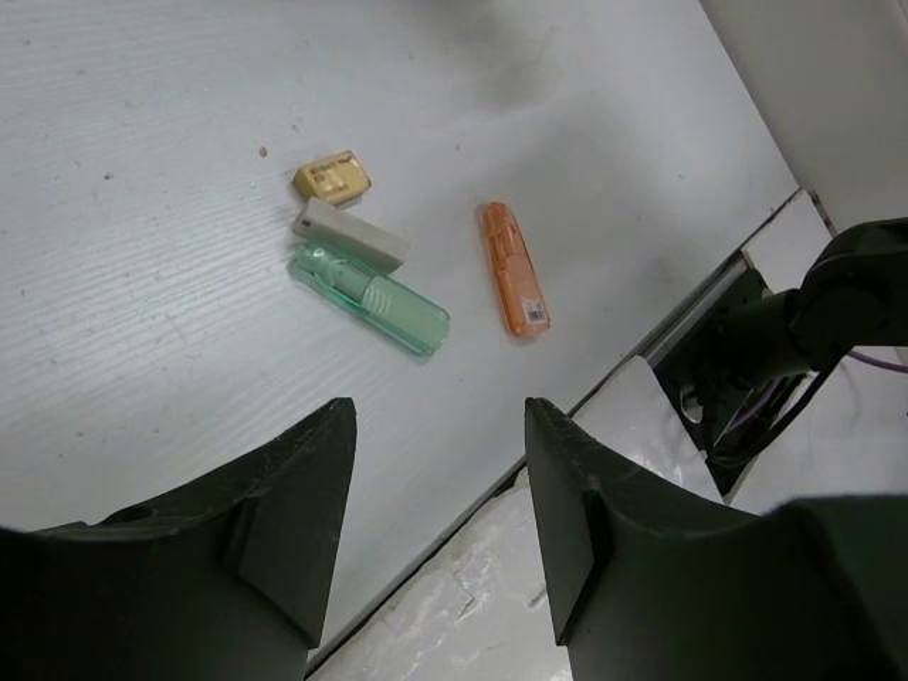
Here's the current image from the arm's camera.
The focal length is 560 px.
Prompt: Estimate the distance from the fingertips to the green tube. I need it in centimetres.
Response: 13.8 cm

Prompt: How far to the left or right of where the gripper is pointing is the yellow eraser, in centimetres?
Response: 5.5 cm left

